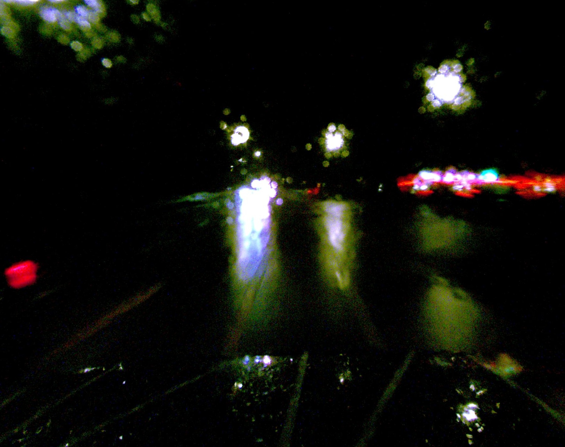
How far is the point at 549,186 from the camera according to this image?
44.9 meters

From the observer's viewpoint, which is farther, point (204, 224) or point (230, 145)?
point (230, 145)

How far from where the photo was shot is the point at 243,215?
805 inches

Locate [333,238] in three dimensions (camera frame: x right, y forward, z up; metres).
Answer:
(1.67, 10.57, -0.48)

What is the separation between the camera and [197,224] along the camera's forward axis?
15923 mm

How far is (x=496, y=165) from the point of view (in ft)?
69.6

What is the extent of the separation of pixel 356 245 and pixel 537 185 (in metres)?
51.4

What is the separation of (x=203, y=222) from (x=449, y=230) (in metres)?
11.8

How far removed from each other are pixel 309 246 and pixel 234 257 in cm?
227

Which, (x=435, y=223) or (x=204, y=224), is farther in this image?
(x=204, y=224)

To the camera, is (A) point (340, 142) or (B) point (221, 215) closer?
(B) point (221, 215)

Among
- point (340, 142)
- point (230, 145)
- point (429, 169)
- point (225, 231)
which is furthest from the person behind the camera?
point (230, 145)

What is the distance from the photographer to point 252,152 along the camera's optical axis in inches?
2593

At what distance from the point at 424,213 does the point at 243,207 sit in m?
14.2

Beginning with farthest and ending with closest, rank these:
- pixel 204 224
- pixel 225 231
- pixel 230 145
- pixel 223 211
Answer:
pixel 230 145 → pixel 223 211 → pixel 204 224 → pixel 225 231

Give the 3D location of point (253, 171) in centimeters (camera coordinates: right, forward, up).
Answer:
(-711, 7372, 1210)

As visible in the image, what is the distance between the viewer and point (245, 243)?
403 inches

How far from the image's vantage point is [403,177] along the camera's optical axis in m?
39.6

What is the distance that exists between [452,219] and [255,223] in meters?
10.1

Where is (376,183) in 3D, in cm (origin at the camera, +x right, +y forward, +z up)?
(1205, 3970, 511)

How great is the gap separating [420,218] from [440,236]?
6.27 metres

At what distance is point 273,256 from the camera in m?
8.10

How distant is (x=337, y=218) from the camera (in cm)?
1717
